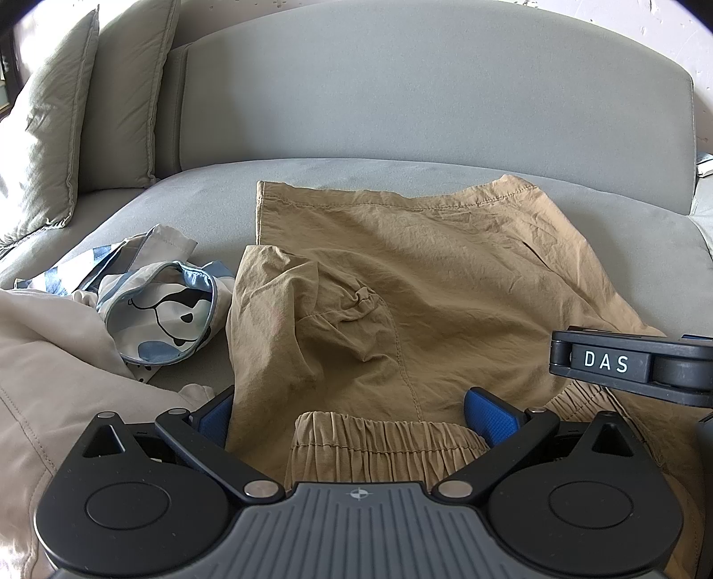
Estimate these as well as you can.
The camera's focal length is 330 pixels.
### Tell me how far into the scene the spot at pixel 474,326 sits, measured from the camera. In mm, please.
The depth is 164 millimetres.

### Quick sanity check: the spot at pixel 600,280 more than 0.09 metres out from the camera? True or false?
true

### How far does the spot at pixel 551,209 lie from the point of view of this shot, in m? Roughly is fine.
The spot at pixel 551,209 sits about 0.21 metres away.

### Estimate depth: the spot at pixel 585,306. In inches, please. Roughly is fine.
That's 7 inches.

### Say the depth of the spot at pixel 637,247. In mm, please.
Estimated at 224 millimetres.

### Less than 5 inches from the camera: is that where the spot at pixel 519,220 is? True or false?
false

